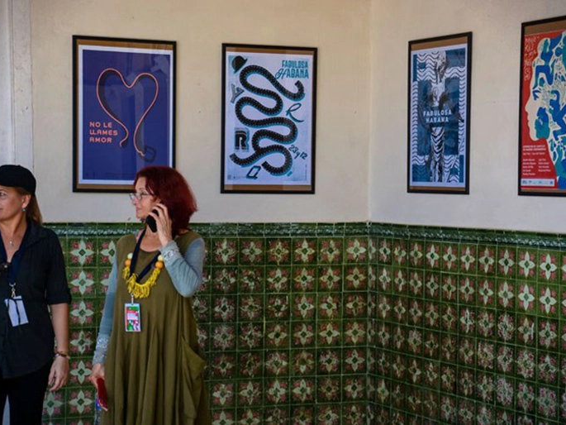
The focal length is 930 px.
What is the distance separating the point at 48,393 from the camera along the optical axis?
19.1 ft

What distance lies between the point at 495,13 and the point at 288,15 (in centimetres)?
143

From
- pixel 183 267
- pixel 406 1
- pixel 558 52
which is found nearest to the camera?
pixel 183 267

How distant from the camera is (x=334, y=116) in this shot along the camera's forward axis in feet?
21.1

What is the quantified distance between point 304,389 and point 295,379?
0.10 metres

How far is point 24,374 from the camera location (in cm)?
420

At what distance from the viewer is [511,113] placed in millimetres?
5495

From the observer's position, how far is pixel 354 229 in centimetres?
644

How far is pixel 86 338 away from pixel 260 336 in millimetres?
1163

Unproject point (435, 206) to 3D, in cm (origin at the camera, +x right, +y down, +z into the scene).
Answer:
(98, -4, 598)

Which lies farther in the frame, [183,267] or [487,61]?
[487,61]

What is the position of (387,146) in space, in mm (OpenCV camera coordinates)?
(716, -452, 6379)

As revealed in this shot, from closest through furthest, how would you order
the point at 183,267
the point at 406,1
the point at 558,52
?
1. the point at 183,267
2. the point at 558,52
3. the point at 406,1

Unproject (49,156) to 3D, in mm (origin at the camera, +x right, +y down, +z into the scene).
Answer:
(-1466, -350, 5794)

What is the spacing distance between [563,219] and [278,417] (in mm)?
2387

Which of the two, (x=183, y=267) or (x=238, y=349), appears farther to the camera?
(x=238, y=349)

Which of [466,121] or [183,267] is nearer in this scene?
[183,267]

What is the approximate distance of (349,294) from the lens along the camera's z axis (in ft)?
21.1

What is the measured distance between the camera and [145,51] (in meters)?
5.95

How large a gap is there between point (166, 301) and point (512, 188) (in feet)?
7.42

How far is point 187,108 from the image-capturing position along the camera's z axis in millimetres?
6072

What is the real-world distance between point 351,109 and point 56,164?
6.74 feet

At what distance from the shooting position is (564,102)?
5.17 metres
